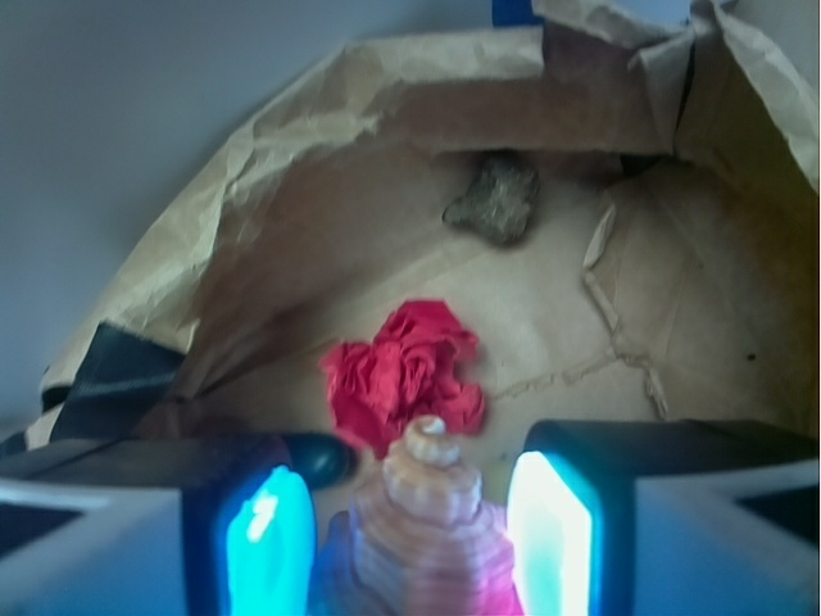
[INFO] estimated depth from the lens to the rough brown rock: 17.2 cm
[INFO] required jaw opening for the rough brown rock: 3.0 cm
